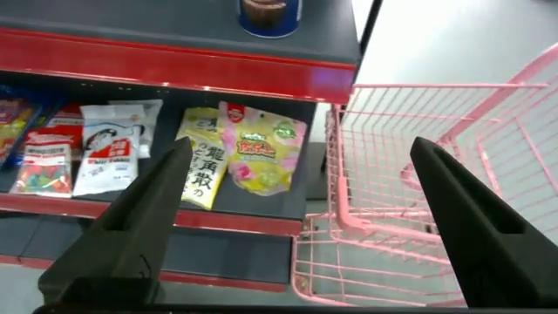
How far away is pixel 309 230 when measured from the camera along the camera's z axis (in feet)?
3.463

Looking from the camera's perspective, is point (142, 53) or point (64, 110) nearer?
point (142, 53)

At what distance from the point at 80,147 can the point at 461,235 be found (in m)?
0.776

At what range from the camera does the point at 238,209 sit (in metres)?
0.641

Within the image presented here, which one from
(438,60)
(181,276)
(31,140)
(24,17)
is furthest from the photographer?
(438,60)

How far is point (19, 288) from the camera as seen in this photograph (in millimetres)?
928

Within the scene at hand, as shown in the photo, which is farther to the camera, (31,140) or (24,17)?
(31,140)

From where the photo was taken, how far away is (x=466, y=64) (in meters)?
1.856

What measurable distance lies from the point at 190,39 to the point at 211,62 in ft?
0.091

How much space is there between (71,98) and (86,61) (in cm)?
61.3

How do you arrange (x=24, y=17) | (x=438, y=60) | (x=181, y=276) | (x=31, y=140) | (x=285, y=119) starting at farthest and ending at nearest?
(x=438, y=60)
(x=181, y=276)
(x=31, y=140)
(x=285, y=119)
(x=24, y=17)

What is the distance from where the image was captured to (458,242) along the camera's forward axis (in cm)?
9.6

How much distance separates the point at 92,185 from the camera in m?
0.635

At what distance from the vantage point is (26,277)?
3.095ft

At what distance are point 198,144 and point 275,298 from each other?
0.626 meters

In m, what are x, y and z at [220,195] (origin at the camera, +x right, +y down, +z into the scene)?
(-0.132, 0.085, 0.654)

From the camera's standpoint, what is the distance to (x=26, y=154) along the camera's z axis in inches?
25.55

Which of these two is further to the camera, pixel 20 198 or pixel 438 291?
pixel 438 291

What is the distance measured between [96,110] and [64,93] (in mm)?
166

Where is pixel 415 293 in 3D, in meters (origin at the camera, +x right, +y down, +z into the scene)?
(0.482, 0.473, 1.005)

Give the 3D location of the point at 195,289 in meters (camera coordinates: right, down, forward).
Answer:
(-0.282, 0.449, 0.985)

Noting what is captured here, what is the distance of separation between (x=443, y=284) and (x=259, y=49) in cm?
113.6

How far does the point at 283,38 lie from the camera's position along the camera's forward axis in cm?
28.3
